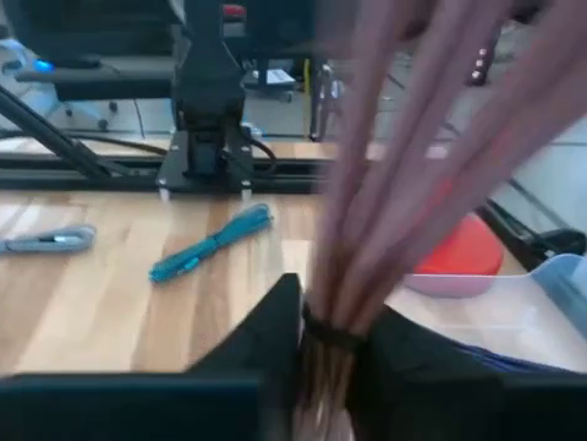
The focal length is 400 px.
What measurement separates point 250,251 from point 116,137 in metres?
0.35

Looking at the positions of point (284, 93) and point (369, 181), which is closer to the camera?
point (369, 181)

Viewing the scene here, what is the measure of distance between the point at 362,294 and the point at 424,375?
22 mm

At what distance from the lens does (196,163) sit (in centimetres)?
50.5

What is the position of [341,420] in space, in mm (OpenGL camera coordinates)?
(11, -45, -90)

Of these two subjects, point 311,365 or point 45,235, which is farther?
point 45,235

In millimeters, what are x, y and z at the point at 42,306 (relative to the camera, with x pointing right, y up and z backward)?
(-222, -76, -339)

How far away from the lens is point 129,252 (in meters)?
0.41

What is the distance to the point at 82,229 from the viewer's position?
1.351ft

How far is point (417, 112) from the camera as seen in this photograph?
64mm

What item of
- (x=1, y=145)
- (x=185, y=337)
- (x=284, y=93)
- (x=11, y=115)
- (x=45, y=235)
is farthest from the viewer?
(x=284, y=93)

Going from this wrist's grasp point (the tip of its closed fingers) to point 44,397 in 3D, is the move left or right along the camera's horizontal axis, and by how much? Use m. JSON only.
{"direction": "left", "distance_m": 0.028}

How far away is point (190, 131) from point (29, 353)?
0.970 ft

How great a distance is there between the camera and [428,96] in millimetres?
63

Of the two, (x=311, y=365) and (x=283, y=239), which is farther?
(x=283, y=239)

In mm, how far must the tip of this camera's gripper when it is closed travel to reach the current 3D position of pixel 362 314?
33

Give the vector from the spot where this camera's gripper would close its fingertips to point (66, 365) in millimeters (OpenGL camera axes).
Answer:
(-180, -92, -185)

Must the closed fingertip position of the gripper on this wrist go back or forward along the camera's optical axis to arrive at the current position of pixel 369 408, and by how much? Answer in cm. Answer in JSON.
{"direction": "back", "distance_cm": 3.4}

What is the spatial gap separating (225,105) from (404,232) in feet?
1.40

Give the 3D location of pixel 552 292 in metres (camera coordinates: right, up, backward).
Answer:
(0.227, -0.063, -0.355)

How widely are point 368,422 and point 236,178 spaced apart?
45.6cm

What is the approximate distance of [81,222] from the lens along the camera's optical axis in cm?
44.6

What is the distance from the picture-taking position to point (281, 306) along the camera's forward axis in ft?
0.27

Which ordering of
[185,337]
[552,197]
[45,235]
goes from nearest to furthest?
1. [185,337]
2. [45,235]
3. [552,197]

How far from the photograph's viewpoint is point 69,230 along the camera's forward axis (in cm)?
40.5

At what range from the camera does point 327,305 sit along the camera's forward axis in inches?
3.15

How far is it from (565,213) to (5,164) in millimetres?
2675
